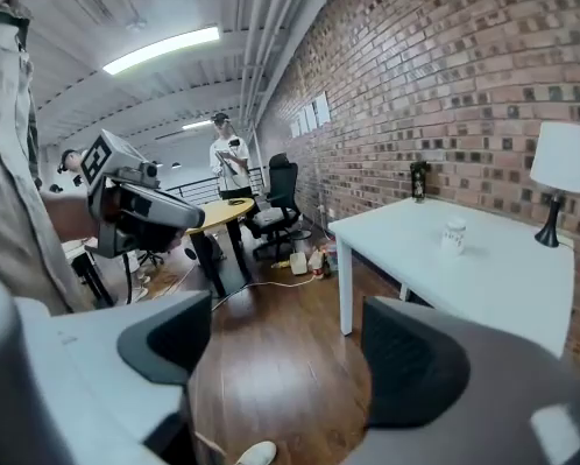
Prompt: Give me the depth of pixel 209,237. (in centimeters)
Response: About 203.2 centimeters from the camera.

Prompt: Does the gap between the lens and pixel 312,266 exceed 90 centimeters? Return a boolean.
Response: true

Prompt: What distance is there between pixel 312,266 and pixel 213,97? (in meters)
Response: Looks like 3.586 meters.

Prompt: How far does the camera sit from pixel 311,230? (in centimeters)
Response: About 251.9 centimeters from the camera.

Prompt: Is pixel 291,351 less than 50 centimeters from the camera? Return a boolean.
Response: false

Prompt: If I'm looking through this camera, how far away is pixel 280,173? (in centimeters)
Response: Close to 194.4 centimeters.

